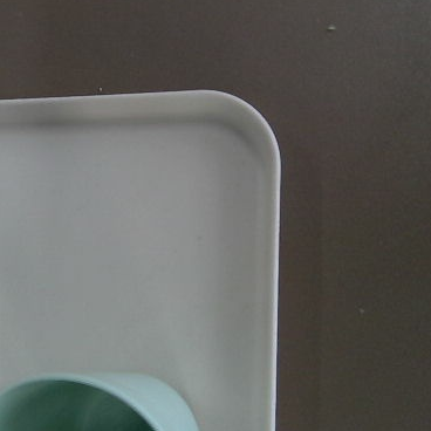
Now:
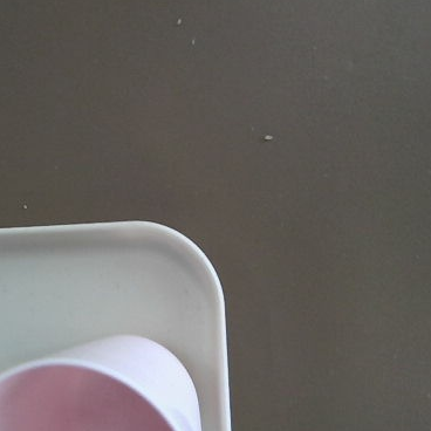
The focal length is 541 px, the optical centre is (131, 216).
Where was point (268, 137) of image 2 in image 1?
[332, 27]
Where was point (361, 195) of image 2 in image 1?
[418, 78]
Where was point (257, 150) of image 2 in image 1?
[320, 39]
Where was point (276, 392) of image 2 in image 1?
[326, 261]
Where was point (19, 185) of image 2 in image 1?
[98, 69]
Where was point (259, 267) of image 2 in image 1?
[316, 143]
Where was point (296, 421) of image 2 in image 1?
[344, 288]
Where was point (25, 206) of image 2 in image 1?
[101, 87]
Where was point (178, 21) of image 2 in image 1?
out of view
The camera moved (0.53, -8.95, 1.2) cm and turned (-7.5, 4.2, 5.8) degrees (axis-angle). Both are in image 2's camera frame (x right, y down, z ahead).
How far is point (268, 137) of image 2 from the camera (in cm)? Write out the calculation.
In image 1: (332, 27)
Lens distortion: small
With the camera's turn undone = (332, 27) rotated by (7.5, -4.2, -5.8) degrees = (274, -70)
Disparity in y = -70 - 137 = -207 px
Pixels from centre = -70 - 216 = -286 px
Depth = (focal length * move down - pixels from centre * move ahead) / disparity = (541 * (-8.95) - (-286) * 1.2) / (-207) = (-4841.95 - (-343.2)) / (-207) = -4498.75 / (-207) = 21.7 cm
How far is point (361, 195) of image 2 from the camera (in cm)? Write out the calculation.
In image 1: (418, 78)
Lens distortion: small
With the camera's turn undone = (418, 78) rotated by (7.5, -4.2, -5.8) degrees = (362, -21)
Disparity in y = -21 - 195 = -216 px
Pixels from centre = -21 - 216 = -237 px
Depth = (focal length * move down - pixels from centre * move ahead) / disparity = (541 * (-8.95) - (-237) * 1.2) / (-216) = (-4841.95 - (-284.4)) / (-216) = -4557.55 / (-216) = 21.1 cm
